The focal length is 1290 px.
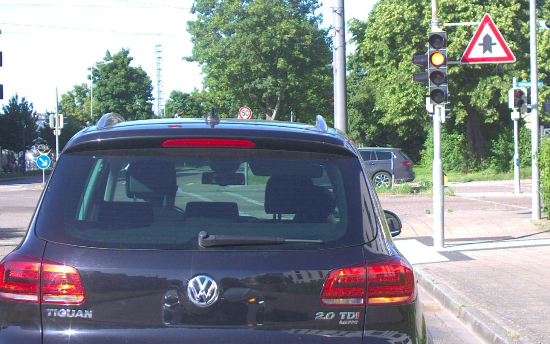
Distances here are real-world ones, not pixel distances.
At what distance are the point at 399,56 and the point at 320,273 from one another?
4623cm

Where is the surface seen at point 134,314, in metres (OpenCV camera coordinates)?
(-0.51, 0.51, 4.67)

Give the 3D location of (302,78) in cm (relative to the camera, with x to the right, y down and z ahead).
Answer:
(147, -487, 6783)

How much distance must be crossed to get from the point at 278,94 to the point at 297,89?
1120 millimetres

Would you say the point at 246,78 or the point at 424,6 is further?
the point at 246,78

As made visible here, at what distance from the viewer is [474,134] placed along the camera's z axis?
193ft

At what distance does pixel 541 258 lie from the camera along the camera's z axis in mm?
17158

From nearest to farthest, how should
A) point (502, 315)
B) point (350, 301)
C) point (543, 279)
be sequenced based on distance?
1. point (350, 301)
2. point (502, 315)
3. point (543, 279)

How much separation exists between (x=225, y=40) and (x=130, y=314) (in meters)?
66.2

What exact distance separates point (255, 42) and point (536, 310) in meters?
56.9

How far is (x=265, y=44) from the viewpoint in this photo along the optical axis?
66.6 m

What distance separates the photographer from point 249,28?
66.7 m

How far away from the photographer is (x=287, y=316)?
4683 millimetres

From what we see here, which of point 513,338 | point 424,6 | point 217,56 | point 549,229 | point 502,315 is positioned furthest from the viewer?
point 217,56

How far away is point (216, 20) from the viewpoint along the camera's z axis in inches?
2678

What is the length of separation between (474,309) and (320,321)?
24.1 feet

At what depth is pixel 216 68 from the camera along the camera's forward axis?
221ft

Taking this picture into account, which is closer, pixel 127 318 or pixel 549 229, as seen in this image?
pixel 127 318

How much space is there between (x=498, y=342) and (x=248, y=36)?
56.4 m

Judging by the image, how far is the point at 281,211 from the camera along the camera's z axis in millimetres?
4790

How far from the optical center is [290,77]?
6760cm

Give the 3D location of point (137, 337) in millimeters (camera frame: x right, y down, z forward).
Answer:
(-494, 591, 4648)

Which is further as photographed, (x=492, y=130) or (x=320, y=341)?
(x=492, y=130)
